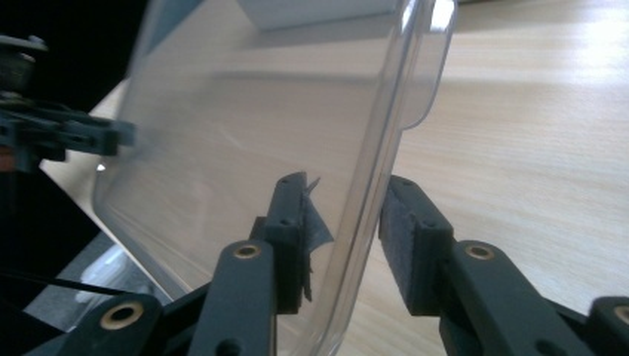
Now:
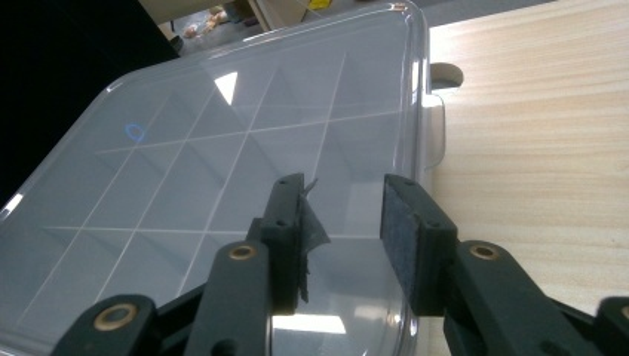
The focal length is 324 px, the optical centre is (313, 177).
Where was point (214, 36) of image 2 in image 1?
out of view
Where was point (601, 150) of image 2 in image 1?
out of view
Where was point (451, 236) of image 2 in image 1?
on the gripper
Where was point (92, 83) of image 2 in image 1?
out of view
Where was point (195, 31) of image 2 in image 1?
out of view
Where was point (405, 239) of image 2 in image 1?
on the gripper
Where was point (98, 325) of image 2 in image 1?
on the gripper
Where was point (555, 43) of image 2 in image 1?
out of view
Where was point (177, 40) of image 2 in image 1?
out of view
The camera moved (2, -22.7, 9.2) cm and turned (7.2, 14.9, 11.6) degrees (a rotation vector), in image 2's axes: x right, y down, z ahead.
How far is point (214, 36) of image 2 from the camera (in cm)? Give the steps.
In image 1: out of view, so can't triangulate
Estimated depth ≈ 205.1 cm
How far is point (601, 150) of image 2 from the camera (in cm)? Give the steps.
In image 1: out of view, so can't triangulate
Estimated depth ≈ 19.3 cm
